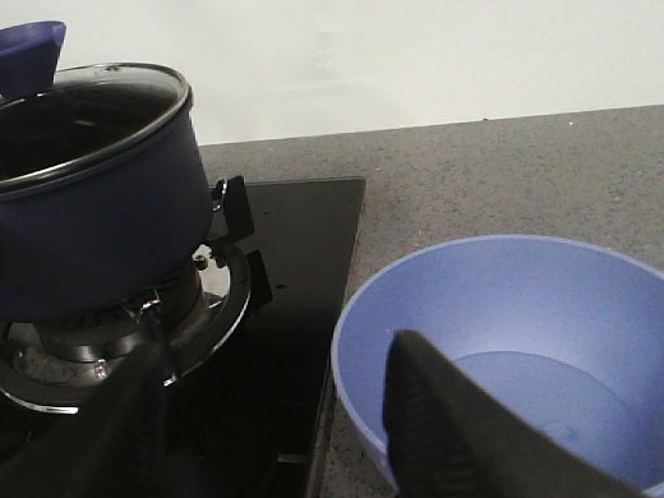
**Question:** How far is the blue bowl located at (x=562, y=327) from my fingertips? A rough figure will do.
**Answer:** ~243 millimetres

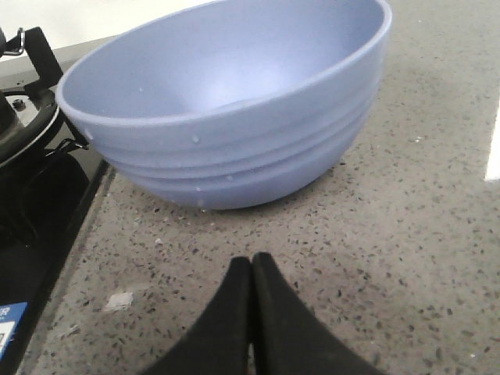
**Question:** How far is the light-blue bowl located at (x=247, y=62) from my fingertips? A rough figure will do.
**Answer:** ~180 millimetres

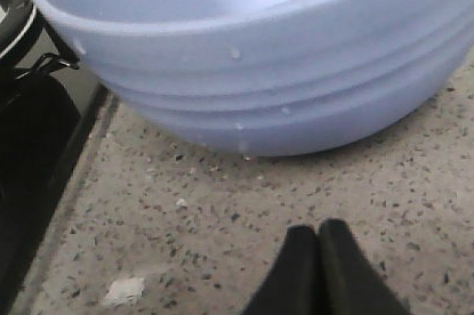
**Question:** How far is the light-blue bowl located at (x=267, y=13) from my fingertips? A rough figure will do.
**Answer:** ~54 millimetres

